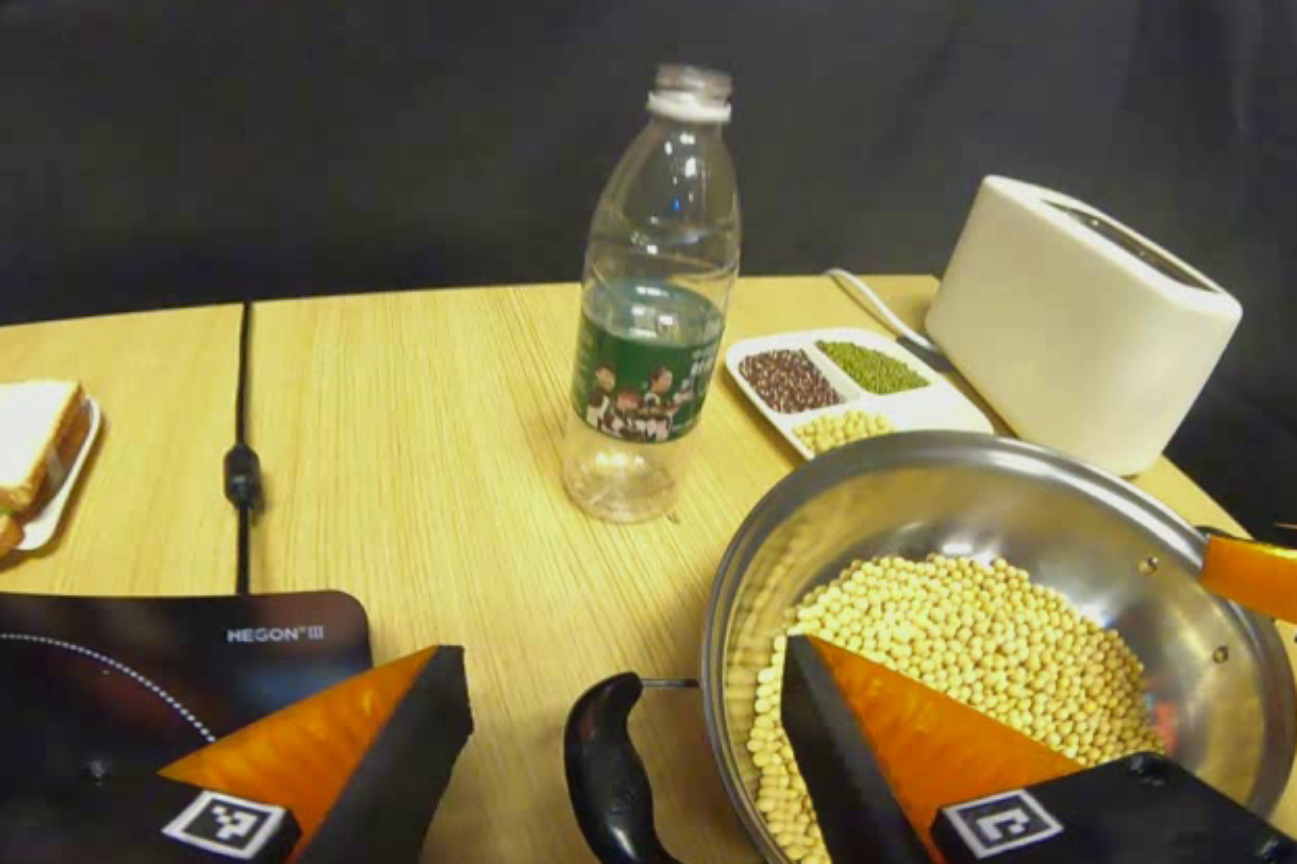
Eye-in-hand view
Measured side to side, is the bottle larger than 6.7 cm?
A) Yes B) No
B
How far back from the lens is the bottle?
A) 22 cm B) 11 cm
A
